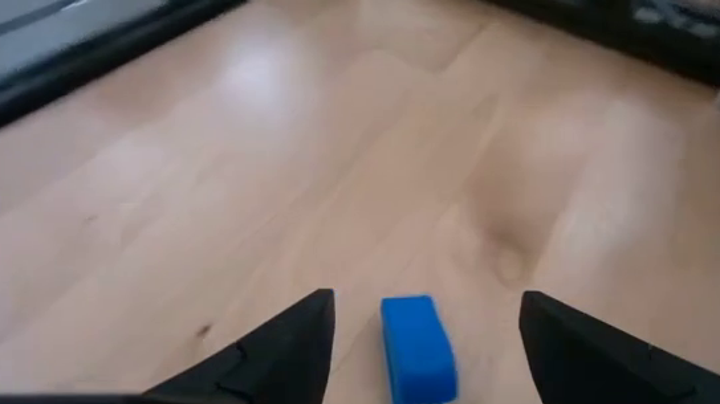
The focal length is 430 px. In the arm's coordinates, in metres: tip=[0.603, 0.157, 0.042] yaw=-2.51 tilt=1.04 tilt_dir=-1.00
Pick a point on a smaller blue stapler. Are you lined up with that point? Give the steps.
Smaller blue stapler: at (418, 350)
Where the gripper would land if lowered vertically: (419, 350)
Offset right in the image ~ 0.000 m
Offset up in the image ~ 0.000 m
Image right, in the arm's axes = (cos(yaw), sin(yaw)) = (cos(-2.51), sin(-2.51)) = (-0.807, -0.590)
Image up, in the arm's axes = (-sin(yaw), cos(yaw)) = (0.590, -0.807)
Move = offset right * image right + offset up * image up = 0.000 * (-0.807, -0.590) + 0.000 * (0.590, -0.807) = (0.000, 0.000) m
New position = tip + move = (0.603, 0.157) + (0.000, 0.000) = (0.603, 0.157) m
Distance to move = sqrt(0.000**2 + 0.000**2) = 0.000 m
Lined up (within 0.02 m)? 0.000 < 0.02, so yes
